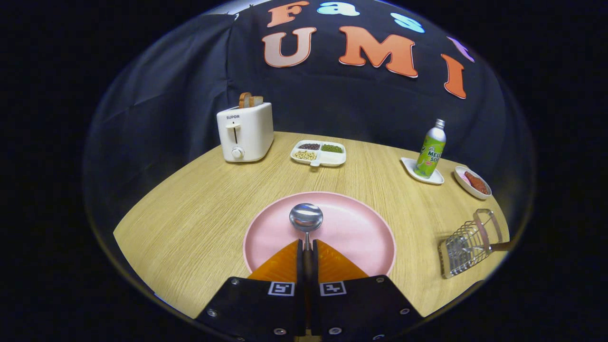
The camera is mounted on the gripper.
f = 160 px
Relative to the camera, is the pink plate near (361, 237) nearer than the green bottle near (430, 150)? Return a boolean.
True
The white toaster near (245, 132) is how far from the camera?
~13.6in
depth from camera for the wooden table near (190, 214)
~8.8in
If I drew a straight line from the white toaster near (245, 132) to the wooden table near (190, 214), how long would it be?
~9.7in
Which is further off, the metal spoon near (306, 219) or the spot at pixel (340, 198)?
The spot at pixel (340, 198)
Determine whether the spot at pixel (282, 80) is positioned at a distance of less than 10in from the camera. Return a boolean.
False
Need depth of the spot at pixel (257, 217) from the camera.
~8.0in
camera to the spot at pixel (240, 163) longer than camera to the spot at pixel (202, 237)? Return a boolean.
True
